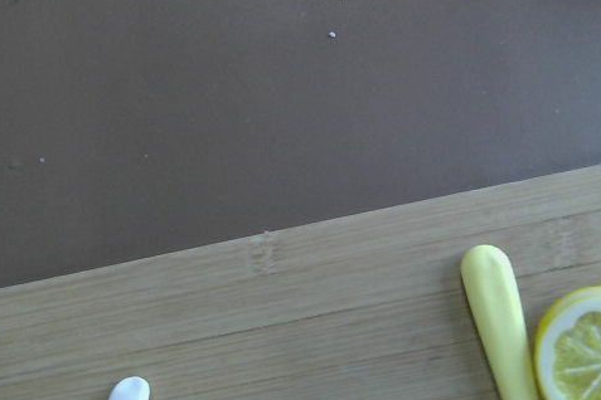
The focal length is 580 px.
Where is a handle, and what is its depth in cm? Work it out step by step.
Location: (488, 277)
Edge pixels: (488, 362), (529, 352)
Size in the image = √((529 − 488)² + (362 − 352)²) = 42 px
Actual size ≈ 1.7 cm
Depth = focal length × actual size ÷ size in the image = 580 × 1.7 ÷ 42 = 23.5 cm
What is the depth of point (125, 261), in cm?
29.3
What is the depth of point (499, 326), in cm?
24.9
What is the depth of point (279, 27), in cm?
31.2
